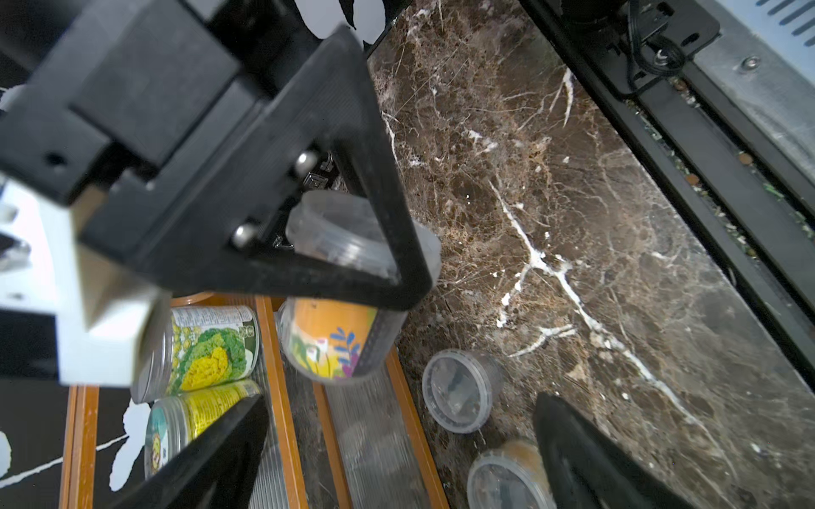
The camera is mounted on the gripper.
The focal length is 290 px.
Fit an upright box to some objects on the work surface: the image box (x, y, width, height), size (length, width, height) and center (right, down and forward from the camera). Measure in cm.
1. clear plastic cup: [422, 349, 81, 84]; [6.9, 6.6, 6.6]; [6.3, 12.3, 29.9] cm

